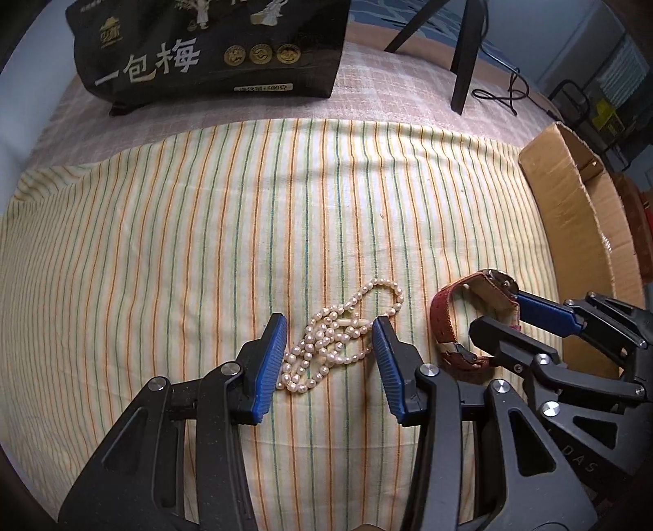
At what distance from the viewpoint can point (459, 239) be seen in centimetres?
14.7

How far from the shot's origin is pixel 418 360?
83 millimetres

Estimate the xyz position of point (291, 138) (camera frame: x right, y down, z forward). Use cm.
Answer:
(-2.4, -7.9, 15.2)

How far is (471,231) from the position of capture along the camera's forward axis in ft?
0.49

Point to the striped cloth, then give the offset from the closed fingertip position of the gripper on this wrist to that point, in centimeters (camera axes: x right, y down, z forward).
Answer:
(204, 229), offset (-6.7, -5.0, -0.4)

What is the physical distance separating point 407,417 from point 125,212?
0.18 m

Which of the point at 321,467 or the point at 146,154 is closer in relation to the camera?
the point at 321,467

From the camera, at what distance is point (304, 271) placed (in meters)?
0.13

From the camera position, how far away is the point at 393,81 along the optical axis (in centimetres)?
20.3

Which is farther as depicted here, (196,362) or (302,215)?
(302,215)

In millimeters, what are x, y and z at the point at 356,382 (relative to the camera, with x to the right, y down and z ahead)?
(15, 62, 114)

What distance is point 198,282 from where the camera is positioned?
4.64 inches

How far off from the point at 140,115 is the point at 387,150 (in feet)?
0.70

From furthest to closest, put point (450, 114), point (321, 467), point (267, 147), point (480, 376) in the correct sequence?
1. point (450, 114)
2. point (267, 147)
3. point (480, 376)
4. point (321, 467)

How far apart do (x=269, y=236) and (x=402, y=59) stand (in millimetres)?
279

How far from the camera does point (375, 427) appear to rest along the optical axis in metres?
0.11

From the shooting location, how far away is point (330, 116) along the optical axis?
16.9cm

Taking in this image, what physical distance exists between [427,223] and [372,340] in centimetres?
8.0

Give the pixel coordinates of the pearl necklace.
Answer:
(339, 339)
